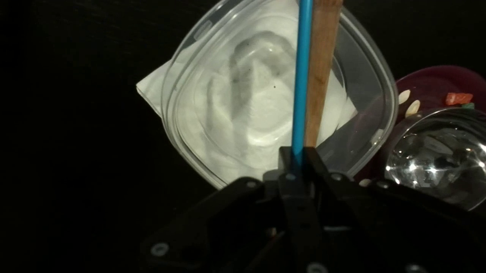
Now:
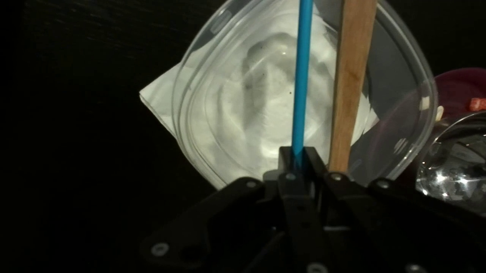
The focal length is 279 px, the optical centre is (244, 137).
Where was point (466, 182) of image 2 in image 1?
[435, 171]
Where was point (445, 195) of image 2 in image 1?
[415, 182]
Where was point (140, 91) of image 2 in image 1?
[137, 84]
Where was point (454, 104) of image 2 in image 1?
[431, 98]
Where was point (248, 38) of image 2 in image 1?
[235, 36]
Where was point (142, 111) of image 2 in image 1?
[138, 102]
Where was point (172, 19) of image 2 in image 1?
[164, 18]
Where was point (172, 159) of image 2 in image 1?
[167, 145]
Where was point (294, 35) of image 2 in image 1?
[278, 33]
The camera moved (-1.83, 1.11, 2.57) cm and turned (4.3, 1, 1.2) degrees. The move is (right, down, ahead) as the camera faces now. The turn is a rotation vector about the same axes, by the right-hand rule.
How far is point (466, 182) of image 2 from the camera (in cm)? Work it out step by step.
In image 1: (435, 171)
Lens distortion: small
With the camera's turn undone = (435, 171) rotated by (-4.3, -1, -1.2) degrees = (431, 188)
Disparity in x = 431 - 466 = -35 px
Pixels from centre = 431 - 244 = 187 px
Depth = (focal length × move right - pixels from centre × move ahead) / disparity = (279 × (-1.83) - 187 × 2.57) / (-35) = (-510.57 - 480.59) / (-35) = -991.16 / (-35) = 28.3 cm
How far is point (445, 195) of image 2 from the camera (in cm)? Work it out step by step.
In image 1: (415, 182)
Lens distortion: small
With the camera's turn undone = (415, 182) rotated by (-4.3, -1, -1.2) degrees = (412, 200)
Disparity in x = 412 - 445 = -33 px
Pixels from centre = 412 - 244 = 168 px
Depth = (focal length × move right - pixels from centre × move ahead) / disparity = (279 × (-1.83) - 168 × 2.57) / (-33) = (-510.57 - 431.76) / (-33) = -942.33 / (-33) = 28.6 cm
